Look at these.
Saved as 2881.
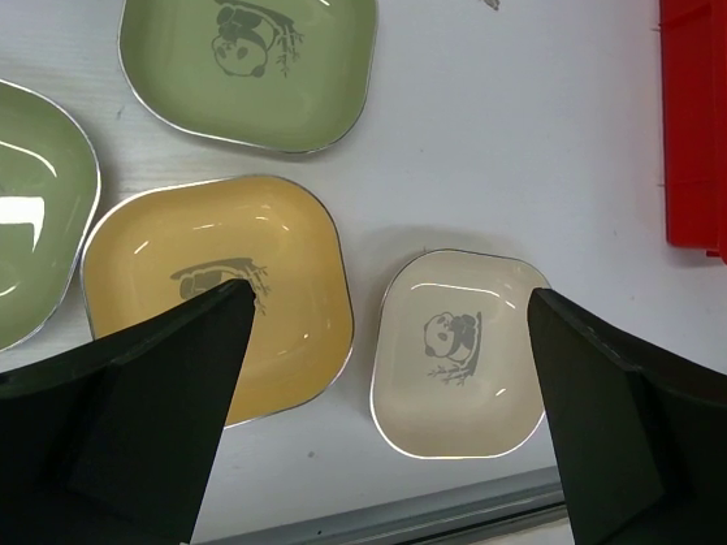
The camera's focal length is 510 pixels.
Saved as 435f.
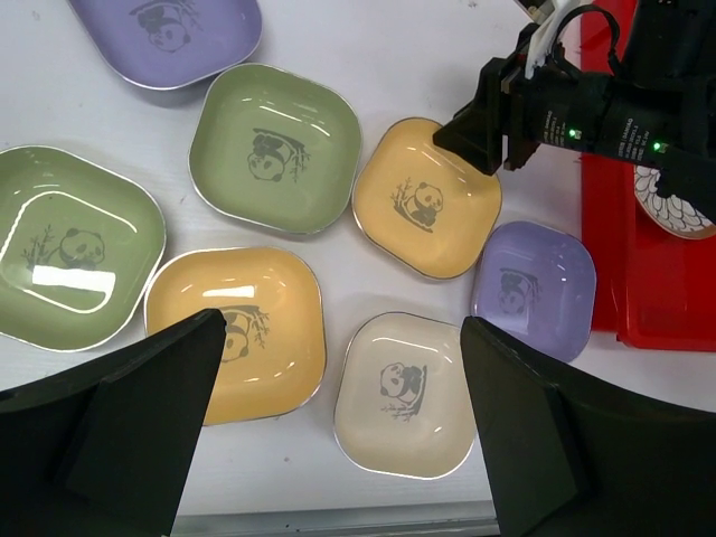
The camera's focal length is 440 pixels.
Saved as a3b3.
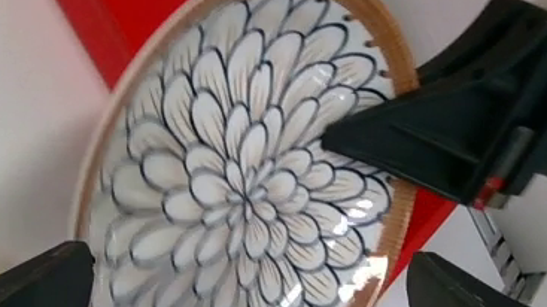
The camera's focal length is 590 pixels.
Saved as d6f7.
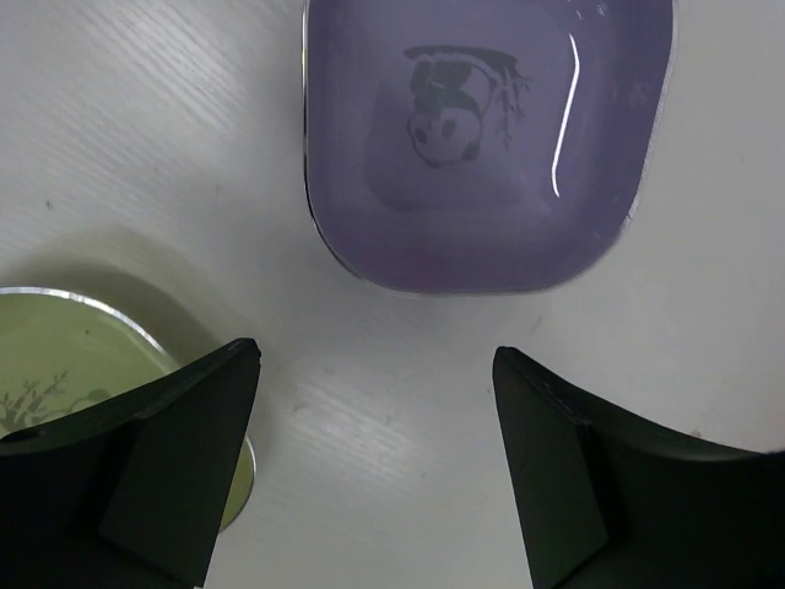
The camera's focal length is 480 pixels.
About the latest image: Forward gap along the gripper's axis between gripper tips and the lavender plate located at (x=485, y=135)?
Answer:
11.2 centimetres or so.
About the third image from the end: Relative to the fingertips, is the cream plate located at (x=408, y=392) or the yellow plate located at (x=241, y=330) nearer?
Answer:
Should be the yellow plate.
